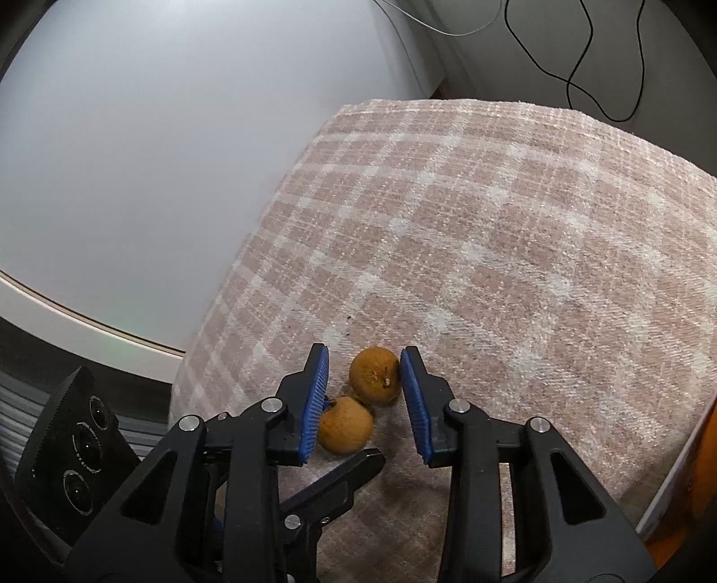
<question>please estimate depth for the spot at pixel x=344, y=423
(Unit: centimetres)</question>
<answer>11.4</answer>
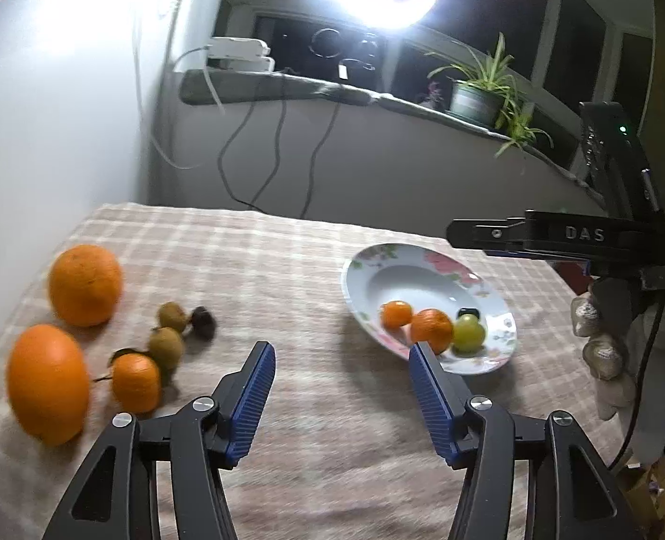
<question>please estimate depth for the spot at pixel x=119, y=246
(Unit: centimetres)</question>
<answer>26.5</answer>
